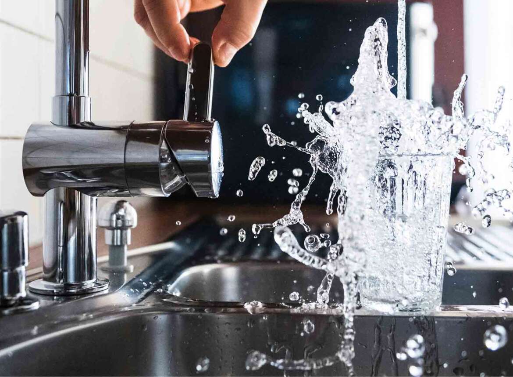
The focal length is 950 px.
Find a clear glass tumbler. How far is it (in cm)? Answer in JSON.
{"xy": [406, 233], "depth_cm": 66.3}
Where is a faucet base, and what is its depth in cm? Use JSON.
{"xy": [66, 288], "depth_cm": 64.8}
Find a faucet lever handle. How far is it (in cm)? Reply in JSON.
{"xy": [199, 84], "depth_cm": 68.1}
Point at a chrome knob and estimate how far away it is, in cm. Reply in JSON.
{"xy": [118, 232], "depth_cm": 77.3}
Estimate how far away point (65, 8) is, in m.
0.643
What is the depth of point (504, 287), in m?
0.855
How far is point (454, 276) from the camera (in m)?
0.868
